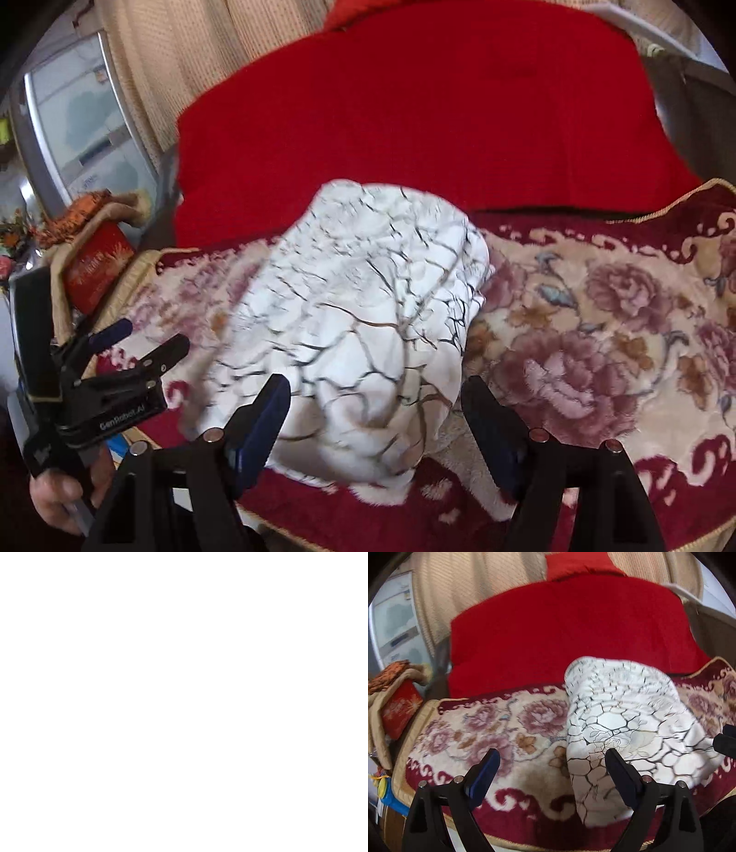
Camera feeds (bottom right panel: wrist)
(1) From where the camera sits, does the floral blanket located at (x=496, y=727) lie nearer than the red cover located at (x=565, y=639)?
Solution: Yes.
(2) Tell me the distance from the camera to the spot at pixel (x=520, y=673). Answer in cm. Number only.
Solution: 54.4
(3) Is distance camera to the spot at pixel (x=469, y=712) smaller than 20 centimeters?
Solution: No.
(4) I'm trying to figure out if the spot at pixel (x=445, y=708) or the spot at pixel (x=583, y=625) is closer to the camera. Which?
Solution: spot at pixel (x=583, y=625)
(5) nearer the camera? the spot at pixel (x=485, y=784) or the spot at pixel (x=588, y=706)
Solution: spot at pixel (x=485, y=784)
(6) Estimate the distance between the camera and the spot at pixel (x=654, y=766). Answer in cm. Number only.
Solution: 11.3
(7) I want to know how far the floral blanket located at (x=496, y=727) is from the red cover located at (x=565, y=639). Answer in cm. Number only.
Solution: 41.0
(8) How far is it from the spot at pixel (x=520, y=673) over to the spot at pixel (x=445, y=708) in cm? Number only.
Solution: 43.6
